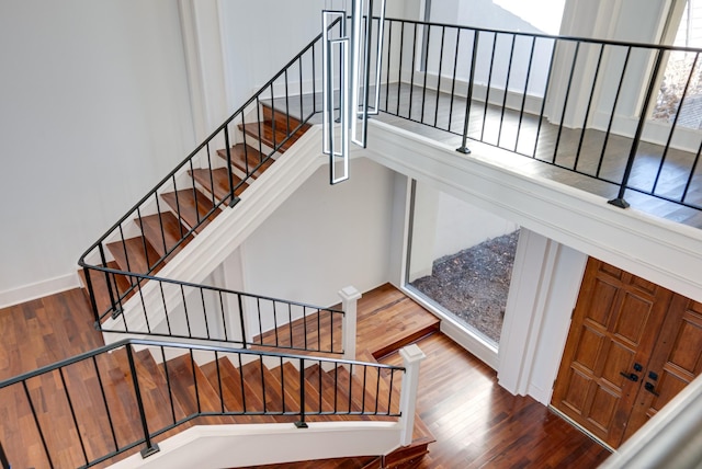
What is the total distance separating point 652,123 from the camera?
3.78 metres

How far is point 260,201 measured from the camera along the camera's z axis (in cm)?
413

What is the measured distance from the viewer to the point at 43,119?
13.4ft

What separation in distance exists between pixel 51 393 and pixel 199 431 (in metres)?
1.21

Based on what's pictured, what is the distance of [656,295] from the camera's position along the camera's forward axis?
12.8 ft

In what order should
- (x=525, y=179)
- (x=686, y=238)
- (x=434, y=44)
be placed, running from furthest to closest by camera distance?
(x=434, y=44), (x=525, y=179), (x=686, y=238)

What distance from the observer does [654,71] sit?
2256mm

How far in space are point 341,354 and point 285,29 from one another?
3555 millimetres

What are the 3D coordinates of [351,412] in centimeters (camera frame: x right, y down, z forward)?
(1, 165, 440)

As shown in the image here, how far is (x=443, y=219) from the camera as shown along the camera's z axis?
23.2 feet

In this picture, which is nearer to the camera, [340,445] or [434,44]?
[340,445]

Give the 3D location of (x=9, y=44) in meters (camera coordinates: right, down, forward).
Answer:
(-2.71, -1.51, 3.78)

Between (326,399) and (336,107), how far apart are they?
116 inches

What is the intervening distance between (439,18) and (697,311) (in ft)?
12.8

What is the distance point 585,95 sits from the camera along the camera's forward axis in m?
4.11

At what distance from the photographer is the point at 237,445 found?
11.1 feet

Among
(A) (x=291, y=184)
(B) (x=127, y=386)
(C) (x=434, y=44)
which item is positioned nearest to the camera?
(B) (x=127, y=386)

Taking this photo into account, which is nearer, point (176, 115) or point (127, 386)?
point (127, 386)

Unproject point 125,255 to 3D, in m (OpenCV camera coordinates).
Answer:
(-2.02, 0.19, 4.25)

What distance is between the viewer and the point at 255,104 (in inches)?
195

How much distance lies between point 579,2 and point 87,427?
490 cm

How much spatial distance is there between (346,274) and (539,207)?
3.83 m

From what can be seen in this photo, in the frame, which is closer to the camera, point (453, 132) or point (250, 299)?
point (453, 132)
